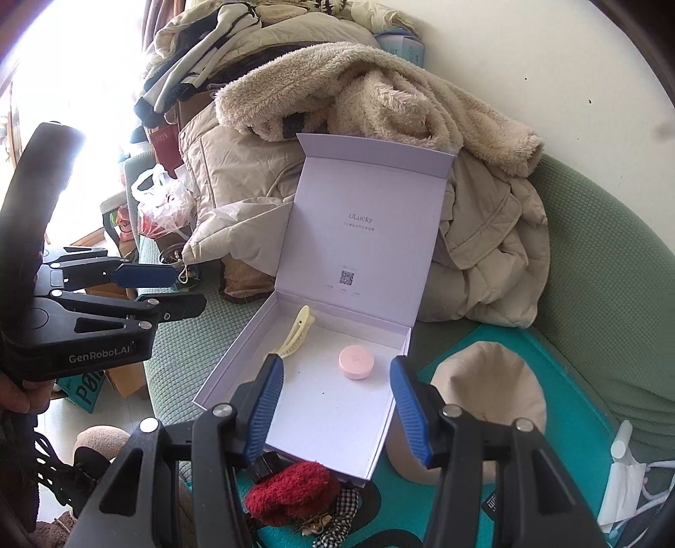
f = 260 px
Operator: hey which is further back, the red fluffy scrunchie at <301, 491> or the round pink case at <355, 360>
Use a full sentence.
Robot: From the camera's viewpoint, the farther of the red fluffy scrunchie at <301, 491> and the round pink case at <355, 360> is the round pink case.
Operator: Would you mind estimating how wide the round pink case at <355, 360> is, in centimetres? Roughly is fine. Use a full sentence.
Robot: The width across the round pink case at <355, 360> works out to 5 centimetres.
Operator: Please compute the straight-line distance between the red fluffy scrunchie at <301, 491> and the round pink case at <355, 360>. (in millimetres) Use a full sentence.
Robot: The distance of the red fluffy scrunchie at <301, 491> from the round pink case at <355, 360> is about 208 millimetres.
